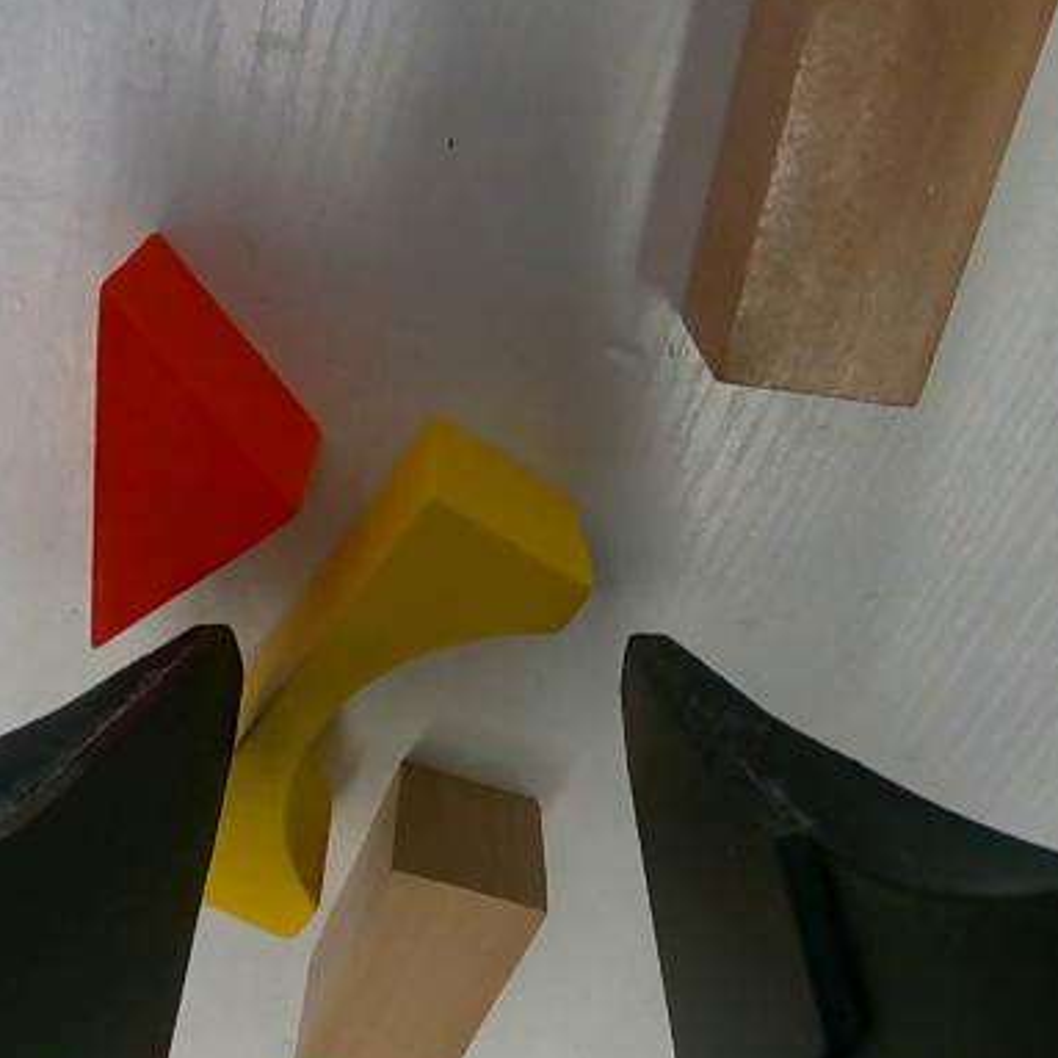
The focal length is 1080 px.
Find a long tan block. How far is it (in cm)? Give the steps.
Location: (871, 142)
Edge pixels: (726, 118), (997, 175)
Span in pixels = sqrt((997 - 726)^2 + (175 - 118)^2) = 277 px
Physical span: about 3.0 cm
Depth = focal length * physical span / span in pixels = 1080 * 3.0 / 277 = 11.7 cm
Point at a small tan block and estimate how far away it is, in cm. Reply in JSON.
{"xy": [424, 937], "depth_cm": 16.3}
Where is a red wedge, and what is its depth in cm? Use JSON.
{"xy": [175, 446], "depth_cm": 12.1}
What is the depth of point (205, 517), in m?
0.125
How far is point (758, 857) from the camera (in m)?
0.082
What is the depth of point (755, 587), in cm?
16.2
